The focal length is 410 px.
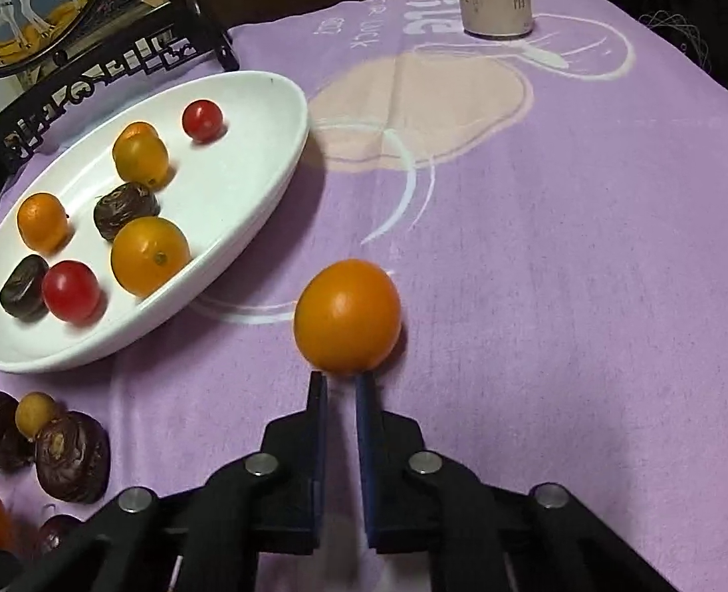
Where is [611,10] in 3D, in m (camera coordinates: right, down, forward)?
(0.265, -0.291, 0.289)

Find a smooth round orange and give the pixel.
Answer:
(348,316)

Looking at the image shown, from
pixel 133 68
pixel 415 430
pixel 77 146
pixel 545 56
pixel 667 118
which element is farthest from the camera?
pixel 133 68

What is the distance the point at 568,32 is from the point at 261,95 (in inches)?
10.30

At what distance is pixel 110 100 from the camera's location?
39.6 cm

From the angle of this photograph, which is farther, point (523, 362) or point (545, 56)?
point (545, 56)

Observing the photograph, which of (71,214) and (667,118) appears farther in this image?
(71,214)

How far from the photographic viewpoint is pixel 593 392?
0.111m

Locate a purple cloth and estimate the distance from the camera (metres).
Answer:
[614, 246], 0.139 metres

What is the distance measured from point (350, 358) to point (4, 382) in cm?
22.0

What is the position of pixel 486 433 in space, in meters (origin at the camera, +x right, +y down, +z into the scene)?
(0.037, 0.041, 0.114)

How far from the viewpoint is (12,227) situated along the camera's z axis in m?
0.224

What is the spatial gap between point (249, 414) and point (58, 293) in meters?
0.114

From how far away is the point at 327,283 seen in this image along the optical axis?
0.404 ft

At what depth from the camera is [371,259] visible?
167 millimetres

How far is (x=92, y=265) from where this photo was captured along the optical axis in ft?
0.663

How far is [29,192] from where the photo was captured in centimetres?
24.1

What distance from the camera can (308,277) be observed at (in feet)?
0.559

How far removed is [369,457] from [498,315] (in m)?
0.073
